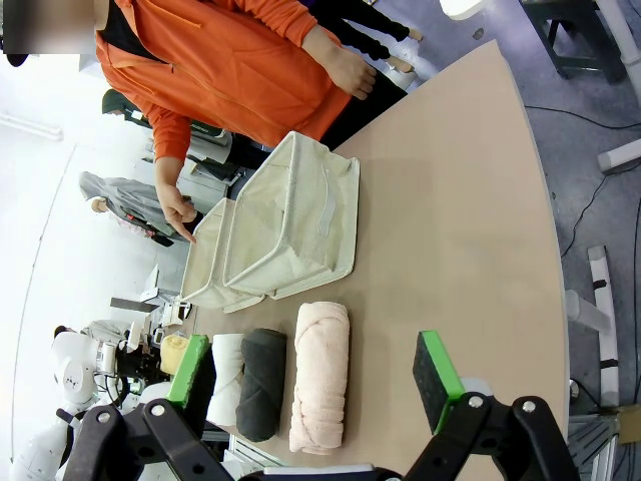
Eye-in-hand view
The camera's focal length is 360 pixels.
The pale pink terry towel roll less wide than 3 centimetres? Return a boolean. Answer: false
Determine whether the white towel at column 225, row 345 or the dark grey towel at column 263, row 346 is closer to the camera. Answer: the dark grey towel
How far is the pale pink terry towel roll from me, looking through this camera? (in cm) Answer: roughly 48.0 centimetres
